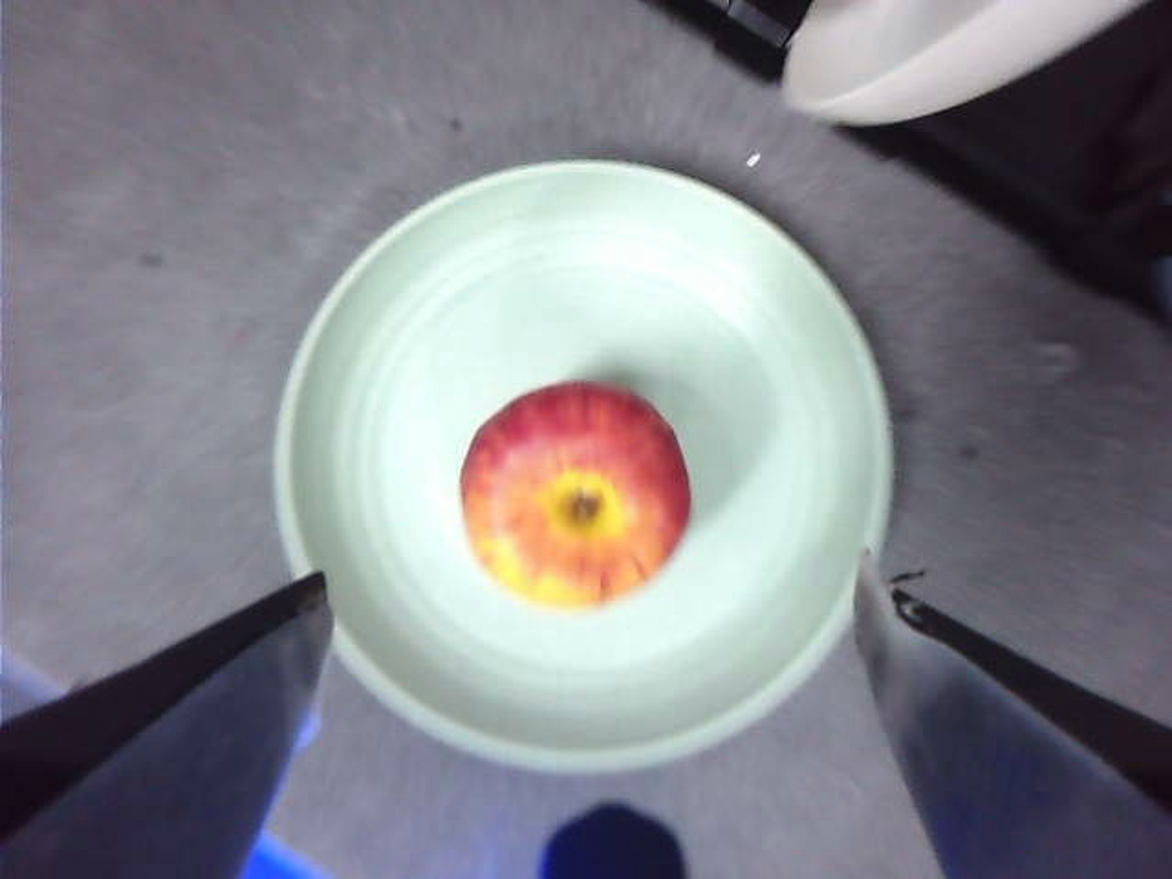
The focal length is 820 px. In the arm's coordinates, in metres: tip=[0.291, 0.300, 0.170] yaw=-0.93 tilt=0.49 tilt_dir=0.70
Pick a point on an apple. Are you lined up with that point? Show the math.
Apple: pixel (577, 491)
Where the gripper would land: (607, 569)
Offset right in the image ≈ -0.008 m
Offset up in the image ≈ 0.021 m
Image right, in the arm's axes = (cos(yaw), sin(yaw)) = (cos(-0.93), sin(-0.93)) = (0.598, -0.802)
Image up, in the arm's axes = (-sin(yaw), cos(yaw)) = (0.802, 0.598)
Move = offset right · image right + offset up · image up = -0.008 · (0.598, -0.802) + 0.021 · (0.802, 0.598) = (0.012, 0.019) m
Target = tip + move = (0.291, 0.300) + (0.012, 0.019) = (0.303, 0.319) m
Length of the move = √(0.012² + 0.019²) = 0.022 m
Lined up (within 0.02 m)? 0.022 ≥ 0.02, so no
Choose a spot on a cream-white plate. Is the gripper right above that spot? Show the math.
Cream-white plate: pixel (934, 44)
Where the gripper would land: (607, 569)
Offset right in the image ≈ 0.066 m
Offset up in the image ≈ 0.109 m
Image right, in the arm's axes = (cos(yaw), sin(yaw)) = (cos(-0.93), sin(-0.93)) = (0.598, -0.802)
Image up, in the arm's axes = (-sin(yaw), cos(yaw)) = (0.802, 0.598)
Move = offset right · image right + offset up · image up = 0.066 · (0.598, -0.802) + 0.109 · (0.802, 0.598) = (0.127, 0.012) m
Target = tip + move = (0.291, 0.300) + (0.127, 0.012) = (0.418, 0.312) m
Length of the move = √(0.127² + 0.012²) = 0.128 m
Lined up (within 0.02 m)? 0.128 ≥ 0.02, so no
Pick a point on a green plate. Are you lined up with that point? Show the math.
Green plate: pixel (423, 312)
Where the gripper would land: (607, 569)
Offset right in the image ≈ -0.066 m
Offset up in the image ≈ 0.087 m
Image right, in the arm's axes = (cos(yaw), sin(yaw)) = (cos(-0.93), sin(-0.93)) = (0.598, -0.802)
Image up, in the arm's axes = (-sin(yaw), cos(yaw)) = (0.802, 0.598)
Move = offset right · image right + offset up · image up = -0.066 · (0.598, -0.802) + 0.087 · (0.802, 0.598) = (0.030, 0.105) m
Target = tip + move = (0.291, 0.300) + (0.030, 0.105) = (0.321, 0.405) m
Length of the move = √(0.030² + 0.105²) = 0.109 m
Lined up (within 0.02 m)? 0.109 ≥ 0.02, so no
